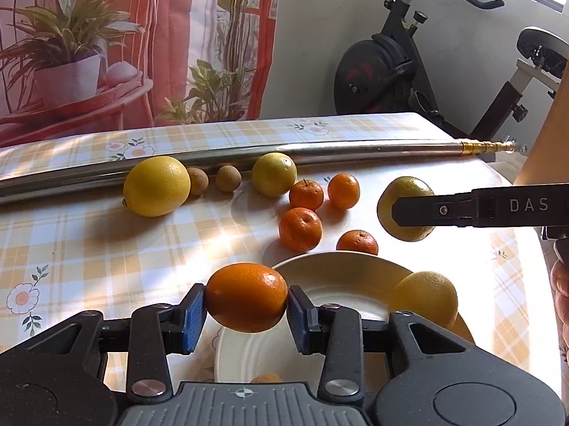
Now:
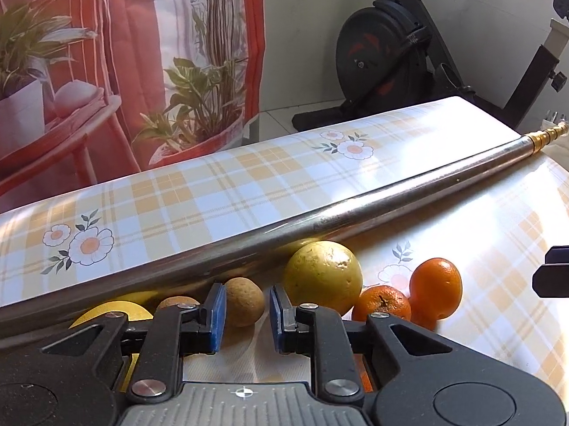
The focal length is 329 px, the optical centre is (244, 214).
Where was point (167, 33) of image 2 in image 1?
[195, 39]
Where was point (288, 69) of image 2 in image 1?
[290, 86]
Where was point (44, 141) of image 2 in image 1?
[93, 101]
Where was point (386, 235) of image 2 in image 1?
[321, 171]
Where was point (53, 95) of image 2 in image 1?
[106, 68]
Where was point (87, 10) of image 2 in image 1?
[141, 11]
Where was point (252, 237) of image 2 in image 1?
[239, 149]
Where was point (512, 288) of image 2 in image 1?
hidden
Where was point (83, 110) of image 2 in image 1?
[125, 85]
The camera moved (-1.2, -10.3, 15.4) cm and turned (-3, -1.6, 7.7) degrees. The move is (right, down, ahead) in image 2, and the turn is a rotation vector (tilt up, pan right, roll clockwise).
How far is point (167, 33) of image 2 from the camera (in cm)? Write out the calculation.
Match in image 1: (195, 39)
Lens distortion: too large to triangulate
Depth ≈ 55.4 cm
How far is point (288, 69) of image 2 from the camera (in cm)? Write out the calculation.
Match in image 1: (290, 86)
Lens distortion: too large to triangulate
Depth ≈ 126.4 cm
